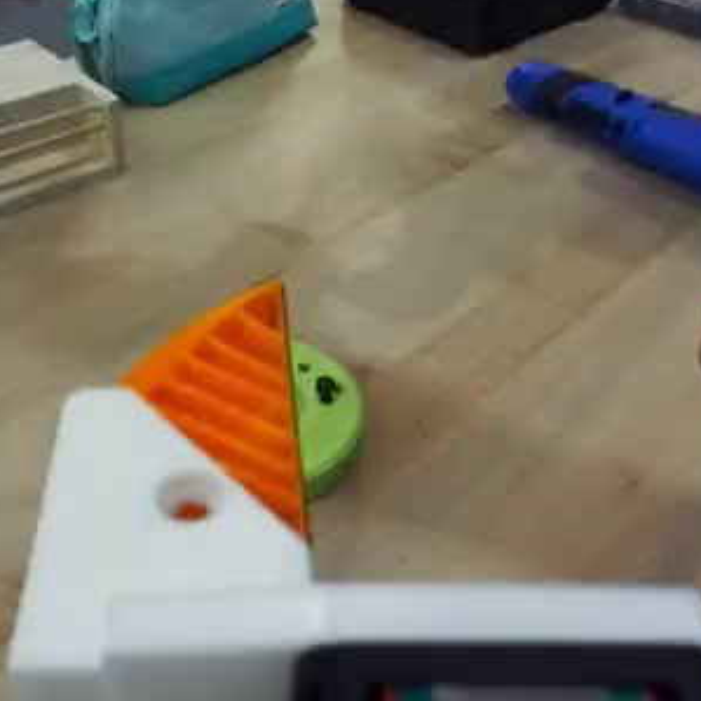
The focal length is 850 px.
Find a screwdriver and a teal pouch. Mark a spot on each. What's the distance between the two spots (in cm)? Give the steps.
Screwdriver: at (690, 148), depth ≈ 55.2 cm
Teal pouch: at (195, 5), depth ≈ 63.2 cm
Offset across the image ≈ 35.2 cm
Depth offset = 63.2 - 55.2 = 8.0 cm
Total distance = √(offset across the image² + depth offset²) = √(35.2² + 8.0²) = 36.1 cm
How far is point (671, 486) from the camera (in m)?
0.372
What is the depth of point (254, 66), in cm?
69.0
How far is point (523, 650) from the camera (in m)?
0.088
